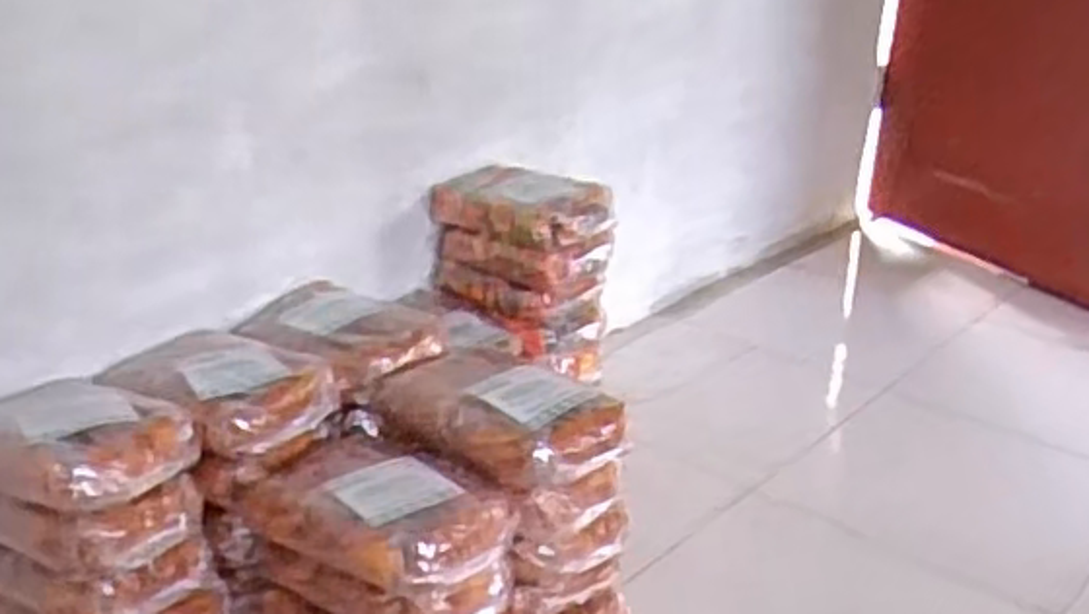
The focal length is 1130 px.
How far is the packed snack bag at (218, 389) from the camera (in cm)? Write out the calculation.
Edge pixels: (100, 373), (325, 434)
Real size ≈ 24.1 cm
Size in pixels = √((325 − 100)² + (434 − 373)²) = 233 px
Depth = focal length × real size / size in pixels = 1130 × 24.1 / 233 = 116.9 cm
